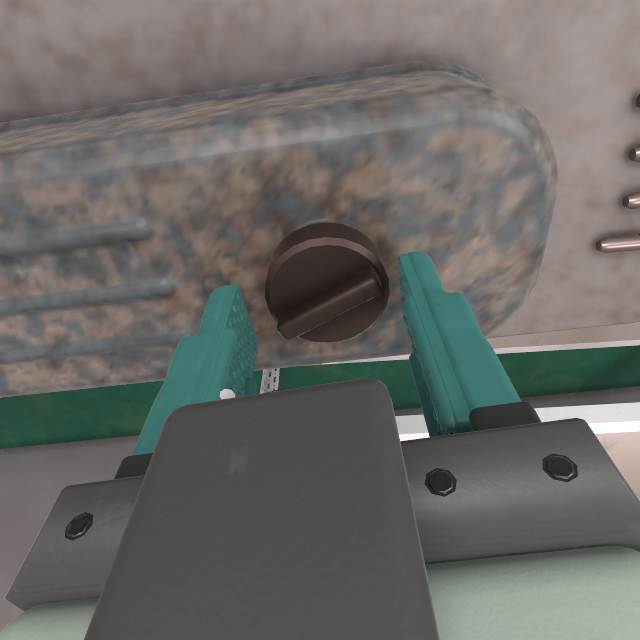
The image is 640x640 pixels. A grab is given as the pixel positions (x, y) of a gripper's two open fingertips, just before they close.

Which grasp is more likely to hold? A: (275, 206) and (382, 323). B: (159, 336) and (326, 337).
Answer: A

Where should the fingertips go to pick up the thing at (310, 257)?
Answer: [[240, 279], [411, 269]]

